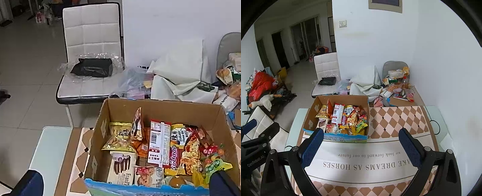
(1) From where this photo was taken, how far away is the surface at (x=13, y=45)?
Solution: 2.78 m
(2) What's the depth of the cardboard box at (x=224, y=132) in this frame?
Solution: 0.48 m
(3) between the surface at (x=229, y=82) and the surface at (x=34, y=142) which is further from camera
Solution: the surface at (x=34, y=142)
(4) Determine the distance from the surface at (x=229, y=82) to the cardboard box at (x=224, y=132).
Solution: 0.66 m
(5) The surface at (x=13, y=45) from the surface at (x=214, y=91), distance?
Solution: 2.85 m
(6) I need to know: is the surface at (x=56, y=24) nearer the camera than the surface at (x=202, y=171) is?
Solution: no
